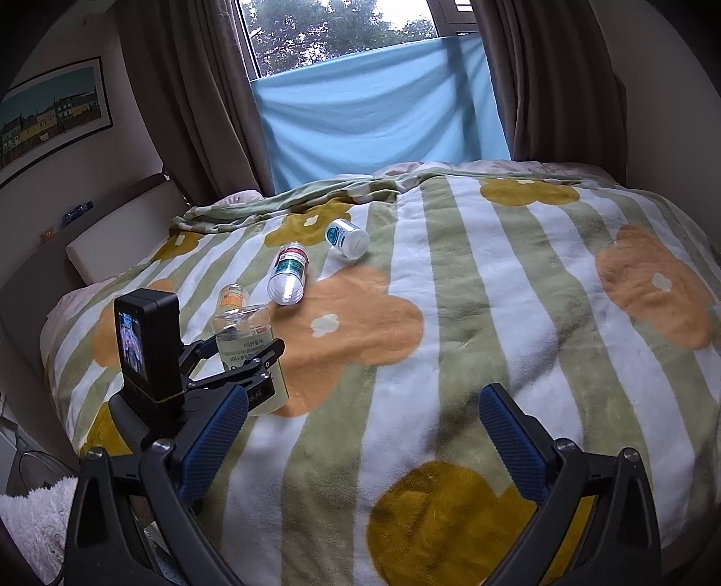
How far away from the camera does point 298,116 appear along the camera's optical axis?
100.8cm

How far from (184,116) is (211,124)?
7.01 inches

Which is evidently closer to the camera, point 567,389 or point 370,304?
point 567,389

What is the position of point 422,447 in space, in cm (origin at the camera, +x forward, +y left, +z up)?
(21.0, -5.3, -12.5)

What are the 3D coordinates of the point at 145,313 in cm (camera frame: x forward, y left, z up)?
(12.8, 12.9, -0.6)

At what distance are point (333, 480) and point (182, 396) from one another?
142 millimetres

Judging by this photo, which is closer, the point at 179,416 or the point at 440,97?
the point at 179,416

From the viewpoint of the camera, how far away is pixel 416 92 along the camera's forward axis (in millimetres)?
921

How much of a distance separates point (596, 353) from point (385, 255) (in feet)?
1.222

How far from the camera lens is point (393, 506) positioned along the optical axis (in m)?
0.178

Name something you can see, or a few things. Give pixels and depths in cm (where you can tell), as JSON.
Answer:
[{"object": "blanket", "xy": [496, 316], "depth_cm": 31.1}, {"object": "headboard", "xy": [54, 253]}]

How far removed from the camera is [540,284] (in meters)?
0.323

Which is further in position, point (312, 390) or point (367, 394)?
point (312, 390)

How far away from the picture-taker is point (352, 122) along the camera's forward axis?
3.379 ft

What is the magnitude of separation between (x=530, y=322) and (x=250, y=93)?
4.103ft

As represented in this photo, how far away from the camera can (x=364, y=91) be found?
93.3 cm

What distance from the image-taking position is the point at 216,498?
0.656ft

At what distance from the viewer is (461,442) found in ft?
0.680
